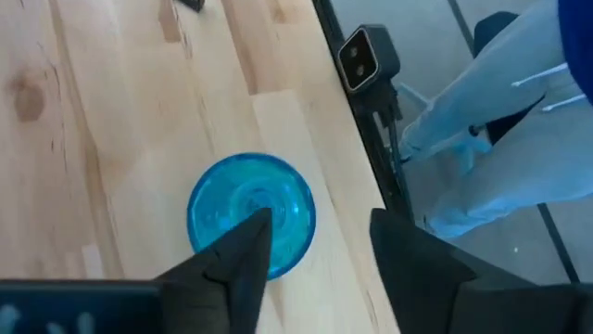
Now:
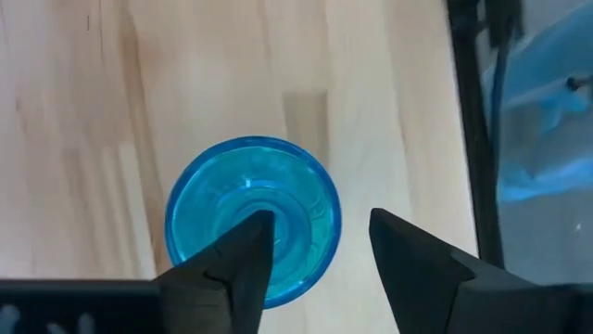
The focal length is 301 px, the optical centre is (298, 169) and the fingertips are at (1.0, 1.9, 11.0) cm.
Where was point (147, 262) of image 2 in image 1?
out of view
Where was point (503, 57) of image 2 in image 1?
[393, 131]
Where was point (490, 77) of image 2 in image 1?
[389, 145]
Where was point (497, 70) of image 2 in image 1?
[391, 140]
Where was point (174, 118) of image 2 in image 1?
[134, 215]
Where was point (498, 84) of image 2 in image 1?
[395, 150]
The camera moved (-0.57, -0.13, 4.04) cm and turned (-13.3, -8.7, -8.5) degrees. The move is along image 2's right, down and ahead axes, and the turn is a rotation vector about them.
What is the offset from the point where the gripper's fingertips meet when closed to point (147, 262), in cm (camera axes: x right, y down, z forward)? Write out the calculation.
In image 1: out of view, so can't triangulate
Depth ≈ 17.9 cm
Right of the camera = (x − centre x) × depth ÷ focal length = (147 − 298) × 17.9 ÷ 301 = -9.0 cm
Down from the camera = (y − centre y) × depth ÷ focal length = (262 − 169) × 17.9 ÷ 301 = 5.5 cm
From the fingertips = (right, down, depth) − fingertips = (-9.0, 5.5, 17.9) − (1.0, 1.9, 11.0) = (-10.0, 3.6, 6.9) cm
Would closing now pinch that exact spot? no
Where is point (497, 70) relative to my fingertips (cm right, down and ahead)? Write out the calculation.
In image 1: (391, 140)
Lens distortion: small
With the camera's turn undone = (391, 140) rotated by (13.3, 8.7, 8.5) degrees = (459, 82)
Parallax in x = 459 − 497 = -38 px
Pixels from centre = 459 − 298 = 161 px
Depth = (focal length × move right − pixels from centre × move ahead) ÷ parallax = (301 × (-0.57) − 161 × 4.04) ÷ (-38) = (-171.57 − 650.44) ÷ (-38) = -822.01 ÷ (-38) = 21.6 cm
Right of the camera ≈ 14.5 cm
Down from the camera ≈ -7.2 cm
From the fingertips = (right, down, depth) − fingertips = (14.5, -7.2, 21.6) − (1.0, 1.9, 11.0) = (13.5, -9.1, 10.6) cm
Would closing now pinch that exact spot? no
